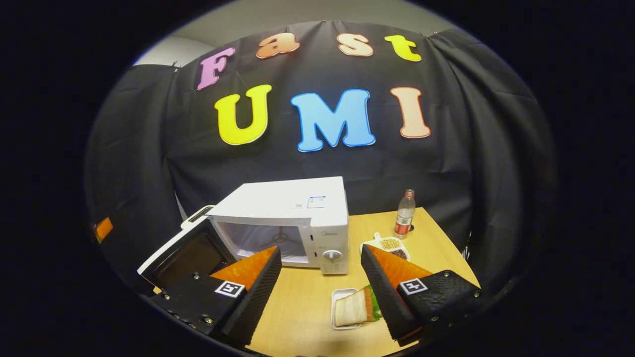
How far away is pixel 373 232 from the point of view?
60.1cm

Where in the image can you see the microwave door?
(185, 255)

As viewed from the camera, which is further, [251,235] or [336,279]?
[251,235]

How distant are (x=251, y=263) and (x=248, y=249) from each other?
50.7 centimetres

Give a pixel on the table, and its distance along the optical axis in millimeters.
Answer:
(436, 248), 411 millimeters

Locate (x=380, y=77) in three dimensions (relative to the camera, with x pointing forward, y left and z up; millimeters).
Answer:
(566, -295, 567)

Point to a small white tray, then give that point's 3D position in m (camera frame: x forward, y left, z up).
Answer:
(342, 294), at (0.331, -0.066, -0.356)

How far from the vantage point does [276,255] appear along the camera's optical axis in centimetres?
13.0

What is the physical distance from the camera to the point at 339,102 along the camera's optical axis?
0.622 metres

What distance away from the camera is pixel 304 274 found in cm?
43.3

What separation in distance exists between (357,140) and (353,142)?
19 mm

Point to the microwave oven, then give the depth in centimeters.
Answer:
(292, 217), 36.5 centimeters

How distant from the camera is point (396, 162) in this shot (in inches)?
27.05

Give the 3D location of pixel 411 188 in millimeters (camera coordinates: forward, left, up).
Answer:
(712, -466, -42)

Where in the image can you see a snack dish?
(392, 247)

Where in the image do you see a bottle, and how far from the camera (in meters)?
(405, 212), 0.486 meters

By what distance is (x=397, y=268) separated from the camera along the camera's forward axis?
92 mm

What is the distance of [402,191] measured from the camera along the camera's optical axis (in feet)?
2.370

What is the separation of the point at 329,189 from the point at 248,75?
73.3 cm

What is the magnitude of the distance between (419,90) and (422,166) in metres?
0.453

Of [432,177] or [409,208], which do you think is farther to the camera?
[432,177]

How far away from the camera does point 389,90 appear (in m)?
0.585
